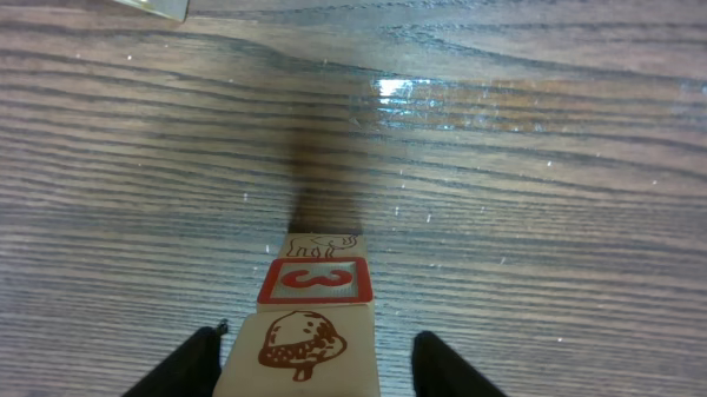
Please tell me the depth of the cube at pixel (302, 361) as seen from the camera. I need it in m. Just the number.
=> 0.074
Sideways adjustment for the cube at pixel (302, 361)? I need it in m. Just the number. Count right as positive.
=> -0.004
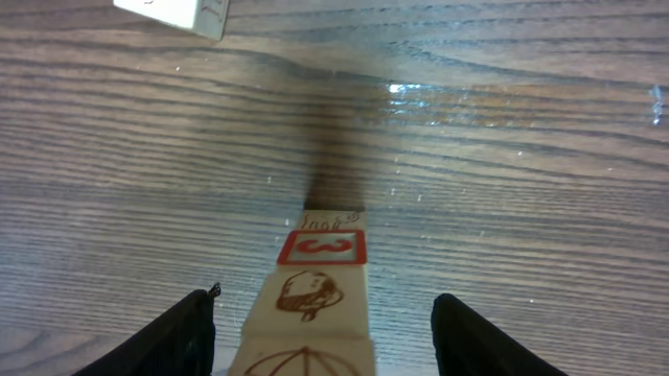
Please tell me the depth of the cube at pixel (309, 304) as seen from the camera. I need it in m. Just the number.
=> 0.089
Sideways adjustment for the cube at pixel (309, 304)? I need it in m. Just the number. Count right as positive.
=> -0.005
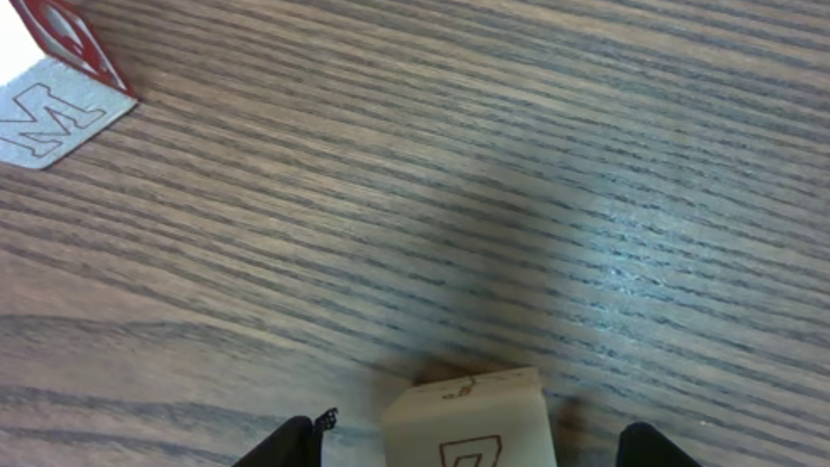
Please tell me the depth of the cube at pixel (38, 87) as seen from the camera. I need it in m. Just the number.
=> 0.114
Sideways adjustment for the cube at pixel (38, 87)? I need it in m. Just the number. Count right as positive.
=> -0.093
